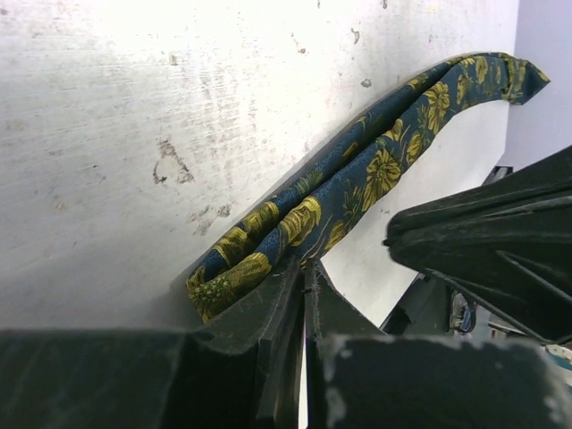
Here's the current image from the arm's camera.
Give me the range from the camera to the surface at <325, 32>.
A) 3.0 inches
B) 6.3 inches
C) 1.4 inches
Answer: B) 6.3 inches
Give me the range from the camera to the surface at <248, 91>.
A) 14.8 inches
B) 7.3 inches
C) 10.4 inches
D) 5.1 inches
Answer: D) 5.1 inches
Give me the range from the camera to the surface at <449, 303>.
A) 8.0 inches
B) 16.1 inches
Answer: B) 16.1 inches
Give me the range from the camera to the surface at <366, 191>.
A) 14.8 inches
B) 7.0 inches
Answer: B) 7.0 inches
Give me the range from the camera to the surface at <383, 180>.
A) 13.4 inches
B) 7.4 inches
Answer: B) 7.4 inches
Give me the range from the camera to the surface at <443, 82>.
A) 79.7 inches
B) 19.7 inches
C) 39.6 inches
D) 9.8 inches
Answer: D) 9.8 inches
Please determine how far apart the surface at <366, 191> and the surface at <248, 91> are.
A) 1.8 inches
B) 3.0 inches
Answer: B) 3.0 inches
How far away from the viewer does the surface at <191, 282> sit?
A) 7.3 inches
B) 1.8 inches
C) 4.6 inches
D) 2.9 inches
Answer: C) 4.6 inches
